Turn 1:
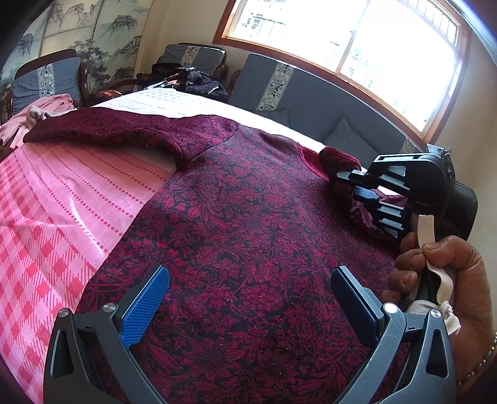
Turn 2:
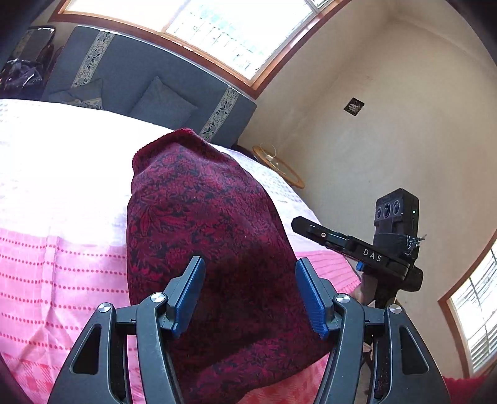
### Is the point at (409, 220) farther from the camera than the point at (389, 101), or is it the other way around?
It's the point at (389, 101).

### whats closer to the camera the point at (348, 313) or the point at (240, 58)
It looks like the point at (348, 313) is nearer.

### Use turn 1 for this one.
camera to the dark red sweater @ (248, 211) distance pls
17.7 cm, roughly.

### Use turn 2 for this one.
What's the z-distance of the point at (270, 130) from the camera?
Estimated at 184.9 cm.

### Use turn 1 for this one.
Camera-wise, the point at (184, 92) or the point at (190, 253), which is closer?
The nearer one is the point at (190, 253).

